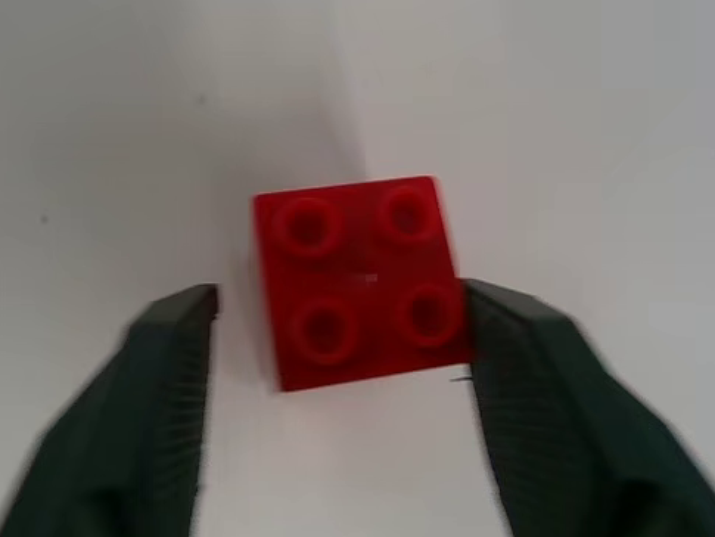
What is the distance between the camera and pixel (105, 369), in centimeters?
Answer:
6.8
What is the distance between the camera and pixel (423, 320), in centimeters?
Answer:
9.4
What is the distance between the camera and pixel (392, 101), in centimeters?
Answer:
14.7
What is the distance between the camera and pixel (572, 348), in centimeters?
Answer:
7.5
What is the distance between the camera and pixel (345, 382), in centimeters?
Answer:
8.8
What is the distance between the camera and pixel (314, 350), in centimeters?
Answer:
8.9
